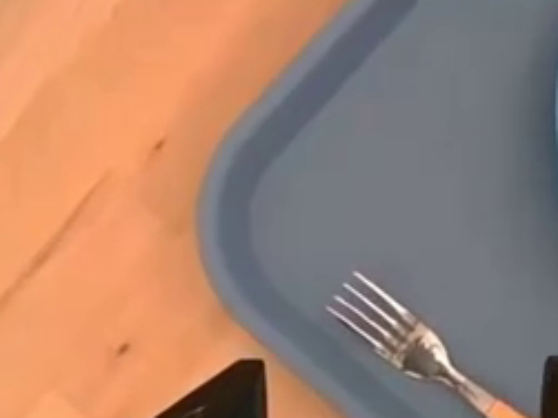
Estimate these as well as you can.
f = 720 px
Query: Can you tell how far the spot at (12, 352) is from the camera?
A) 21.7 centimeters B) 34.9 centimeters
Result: B) 34.9 centimeters
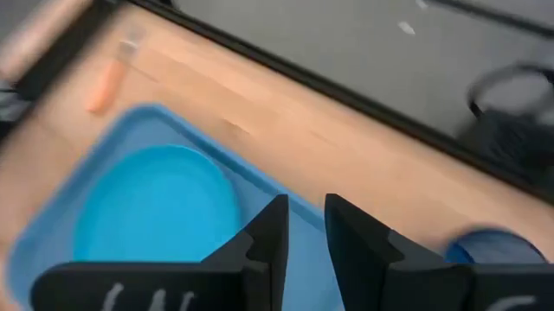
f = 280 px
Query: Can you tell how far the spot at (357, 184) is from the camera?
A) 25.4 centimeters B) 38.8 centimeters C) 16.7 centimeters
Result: B) 38.8 centimeters
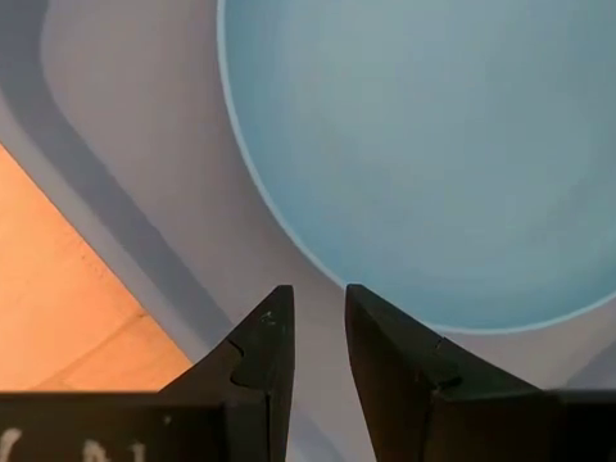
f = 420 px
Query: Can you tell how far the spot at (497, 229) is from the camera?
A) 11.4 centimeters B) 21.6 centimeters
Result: B) 21.6 centimeters
